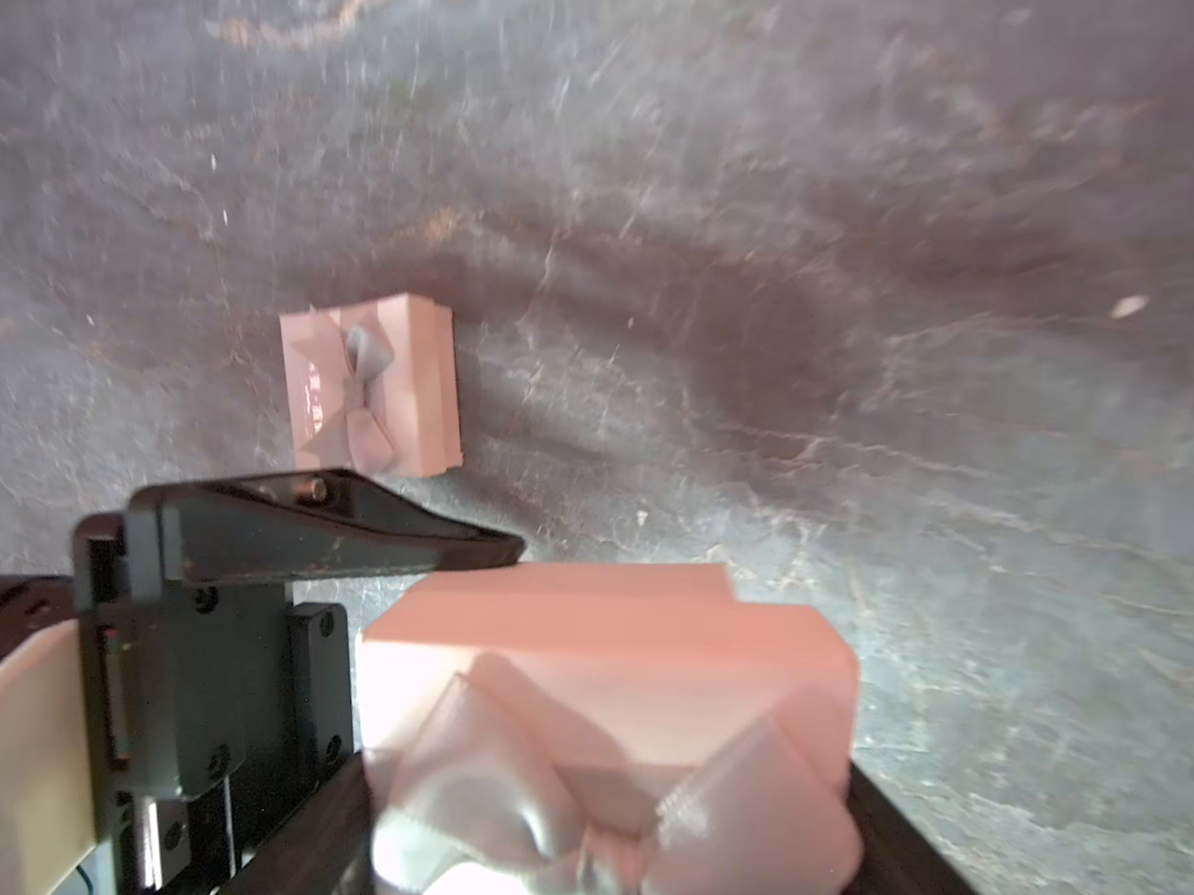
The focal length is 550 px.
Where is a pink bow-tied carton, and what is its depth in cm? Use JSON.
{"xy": [585, 709], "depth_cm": 7.6}
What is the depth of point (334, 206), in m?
0.285
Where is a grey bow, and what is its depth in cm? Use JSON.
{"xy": [352, 355], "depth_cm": 23.9}
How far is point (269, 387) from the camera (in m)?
0.313
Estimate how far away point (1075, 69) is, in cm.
18.0
